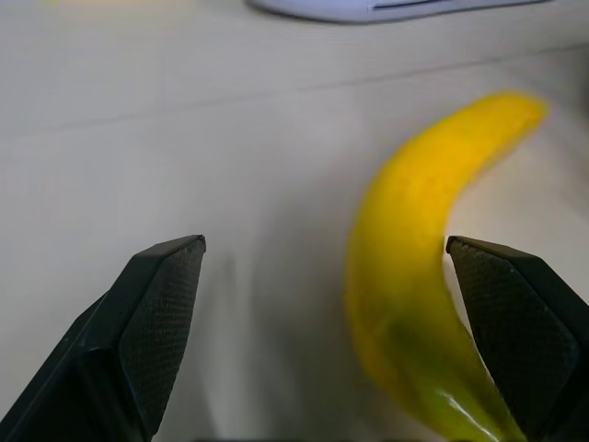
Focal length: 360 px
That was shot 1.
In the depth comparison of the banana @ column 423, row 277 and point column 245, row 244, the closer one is the banana @ column 423, row 277.
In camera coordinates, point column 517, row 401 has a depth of 70 mm.
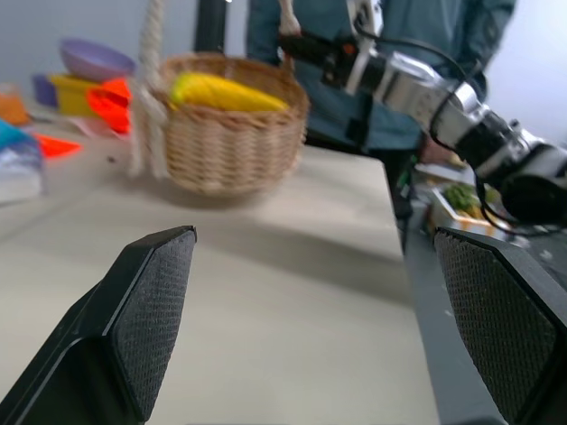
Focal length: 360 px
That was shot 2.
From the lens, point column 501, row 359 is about 71 mm away.
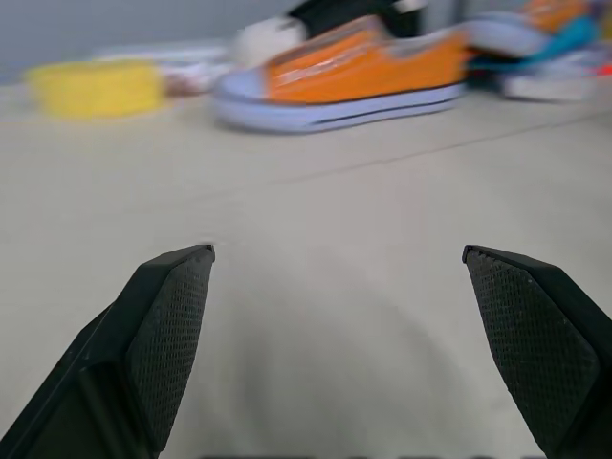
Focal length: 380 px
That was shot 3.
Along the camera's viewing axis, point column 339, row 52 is 362 mm out.
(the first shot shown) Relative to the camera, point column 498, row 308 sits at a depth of 78 mm.
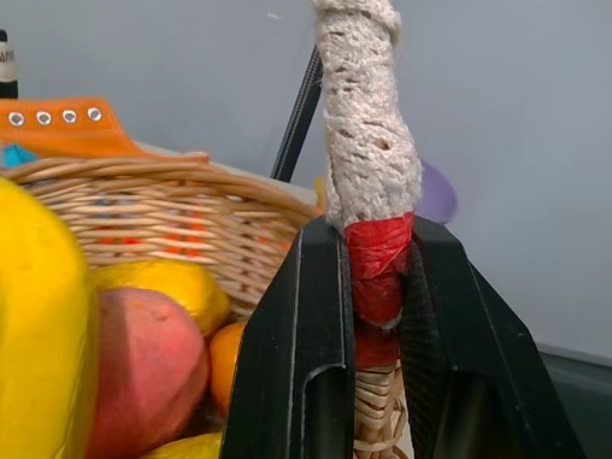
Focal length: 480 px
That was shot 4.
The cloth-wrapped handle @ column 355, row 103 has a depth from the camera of 80 mm.
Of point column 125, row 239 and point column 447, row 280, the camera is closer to point column 447, row 280.
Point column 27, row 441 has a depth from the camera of 100 mm.
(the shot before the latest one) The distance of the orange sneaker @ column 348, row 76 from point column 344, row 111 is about 36 mm.
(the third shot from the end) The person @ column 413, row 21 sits 733 mm from the camera.
